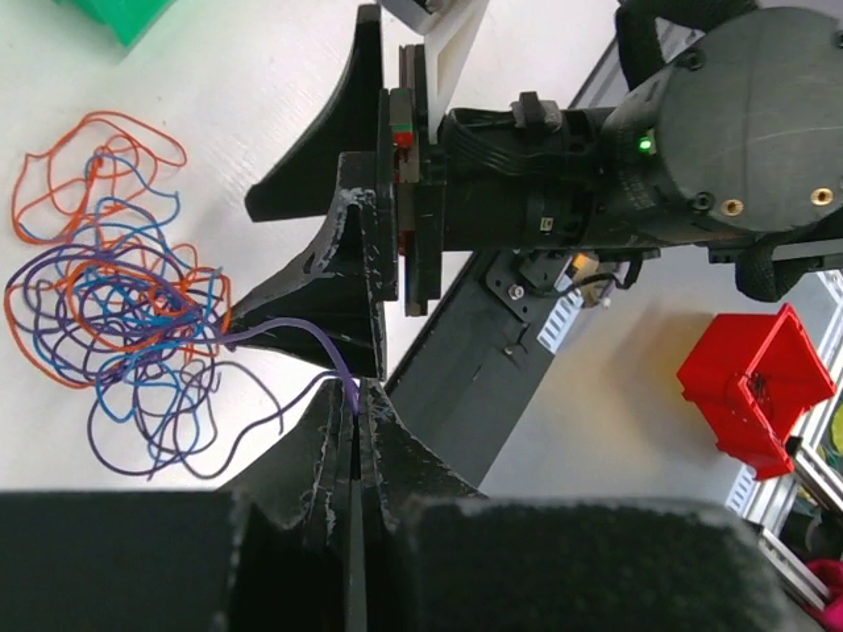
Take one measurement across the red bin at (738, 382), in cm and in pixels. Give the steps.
True size ≈ 13.7 cm
Edge pixels: (709, 423), (815, 353)
Apparent size = √((815 − 709)² + (423 − 353)²) = 127 px
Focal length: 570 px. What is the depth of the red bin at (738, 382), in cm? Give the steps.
Distance from the camera = focal length × true size ÷ apparent size = 570 × 13.7 ÷ 127 = 61.5 cm
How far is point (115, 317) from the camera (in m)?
0.391
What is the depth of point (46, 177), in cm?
37.3
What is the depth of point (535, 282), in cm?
53.2
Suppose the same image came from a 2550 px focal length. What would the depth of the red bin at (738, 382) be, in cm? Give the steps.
Distance from the camera = focal length × true size ÷ apparent size = 2550 × 13.7 ÷ 127 = 275.1 cm
